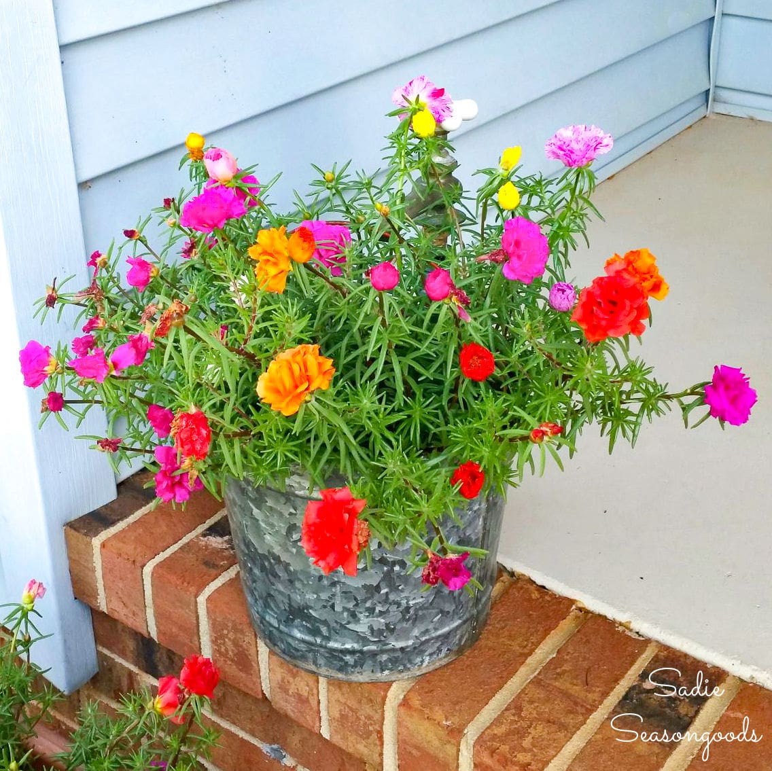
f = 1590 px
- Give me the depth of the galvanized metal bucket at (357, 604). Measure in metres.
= 1.26
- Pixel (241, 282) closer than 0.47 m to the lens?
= No.
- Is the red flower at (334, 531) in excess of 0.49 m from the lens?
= Yes.
